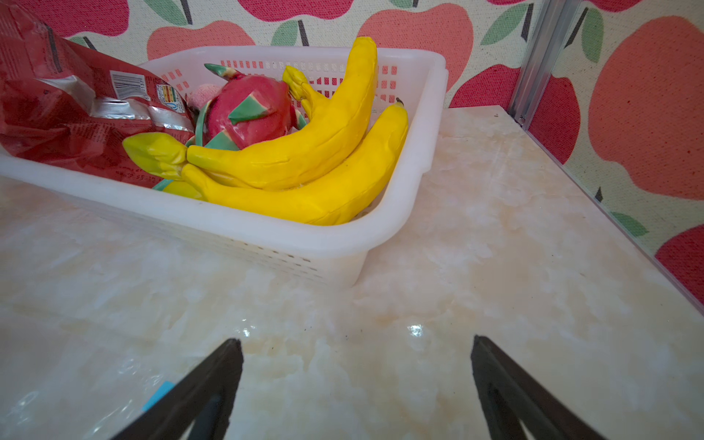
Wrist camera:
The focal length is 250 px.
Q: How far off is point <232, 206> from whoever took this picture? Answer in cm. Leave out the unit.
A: 15.7
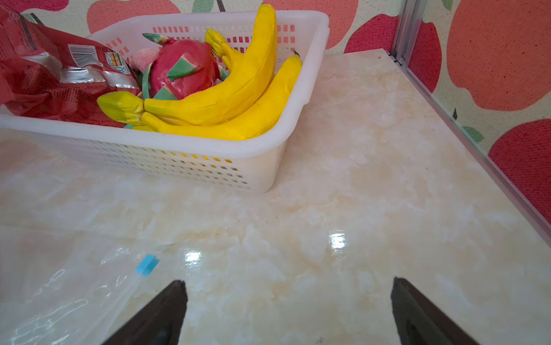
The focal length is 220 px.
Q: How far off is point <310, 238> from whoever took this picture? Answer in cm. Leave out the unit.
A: 21.5
